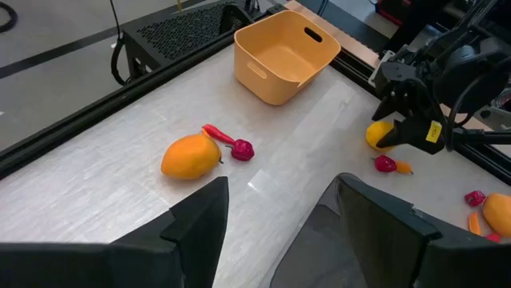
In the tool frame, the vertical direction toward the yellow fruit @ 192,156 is down.
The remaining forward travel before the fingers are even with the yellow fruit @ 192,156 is 208 mm.
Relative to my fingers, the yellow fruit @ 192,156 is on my left.
